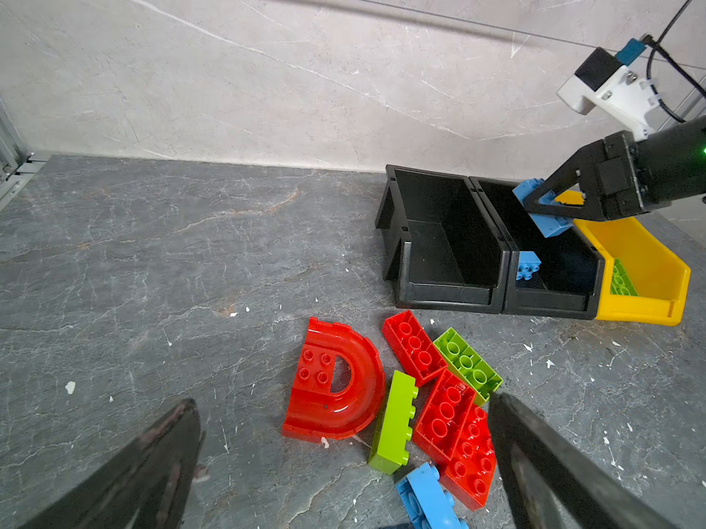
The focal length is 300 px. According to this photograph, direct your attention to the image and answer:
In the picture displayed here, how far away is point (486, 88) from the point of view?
508 millimetres

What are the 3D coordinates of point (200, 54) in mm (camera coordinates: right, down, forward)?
(-213, -272, 395)

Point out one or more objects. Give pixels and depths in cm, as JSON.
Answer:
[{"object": "upturned lime brick", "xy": [468, 362], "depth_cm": 29.5}, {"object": "red arch", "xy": [319, 412], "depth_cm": 24.8}, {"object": "grey floor", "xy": [108, 274], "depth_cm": 30.6}, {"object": "yellow bin", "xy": [653, 256], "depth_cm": 39.4}]

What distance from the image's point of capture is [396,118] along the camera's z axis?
1.674 feet

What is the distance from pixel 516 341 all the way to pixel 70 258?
1.628 feet

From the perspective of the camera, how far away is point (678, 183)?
9.36 inches

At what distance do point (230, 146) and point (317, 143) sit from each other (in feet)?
0.475

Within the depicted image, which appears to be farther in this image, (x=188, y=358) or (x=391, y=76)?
(x=391, y=76)

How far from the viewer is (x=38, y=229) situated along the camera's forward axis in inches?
12.81

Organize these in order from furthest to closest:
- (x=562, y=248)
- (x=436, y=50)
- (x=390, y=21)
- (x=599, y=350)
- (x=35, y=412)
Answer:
1. (x=436, y=50)
2. (x=390, y=21)
3. (x=562, y=248)
4. (x=599, y=350)
5. (x=35, y=412)

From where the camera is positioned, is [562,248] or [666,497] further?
[562,248]

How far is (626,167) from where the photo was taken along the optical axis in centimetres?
24.1

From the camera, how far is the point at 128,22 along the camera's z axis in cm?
35.9

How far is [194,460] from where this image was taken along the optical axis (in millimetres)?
95

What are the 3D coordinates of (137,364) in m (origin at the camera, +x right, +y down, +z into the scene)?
(-0.186, 0.080, 0.256)

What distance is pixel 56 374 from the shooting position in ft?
0.787

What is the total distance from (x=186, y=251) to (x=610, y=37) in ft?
2.399

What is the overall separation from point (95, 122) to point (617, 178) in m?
0.641
